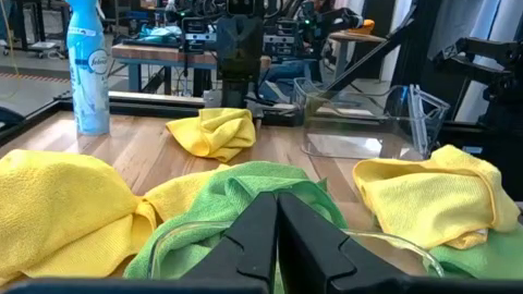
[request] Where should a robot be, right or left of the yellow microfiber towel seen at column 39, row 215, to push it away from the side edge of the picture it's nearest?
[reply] Left.
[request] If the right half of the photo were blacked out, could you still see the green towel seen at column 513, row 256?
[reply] No.
